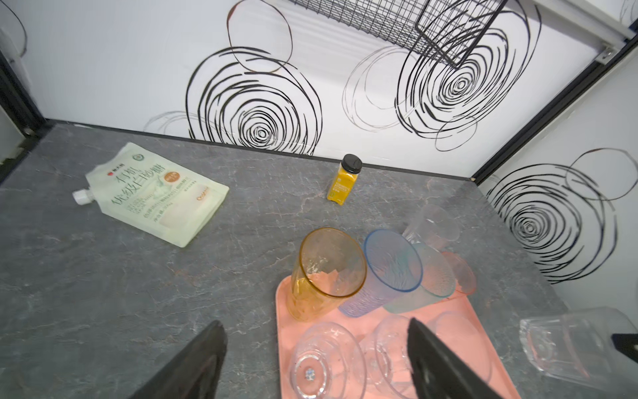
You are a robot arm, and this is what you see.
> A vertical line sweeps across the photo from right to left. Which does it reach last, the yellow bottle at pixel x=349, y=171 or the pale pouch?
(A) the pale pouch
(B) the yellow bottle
(A) the pale pouch
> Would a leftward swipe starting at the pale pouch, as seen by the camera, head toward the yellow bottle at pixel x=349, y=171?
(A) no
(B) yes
(A) no
